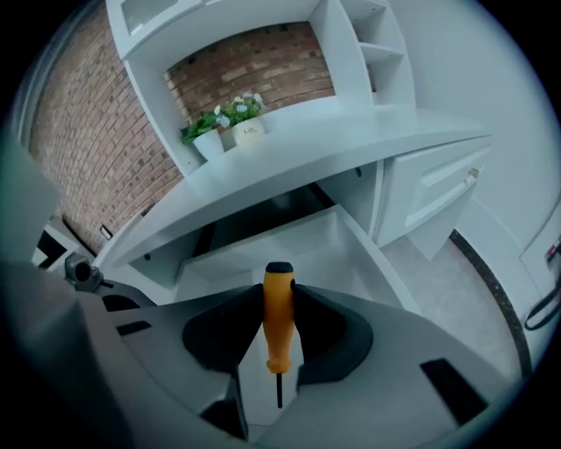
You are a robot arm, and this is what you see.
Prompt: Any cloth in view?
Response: Nope

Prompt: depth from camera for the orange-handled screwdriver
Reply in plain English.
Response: About 9.3 centimetres from the camera.

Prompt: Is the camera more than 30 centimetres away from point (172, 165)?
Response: Yep

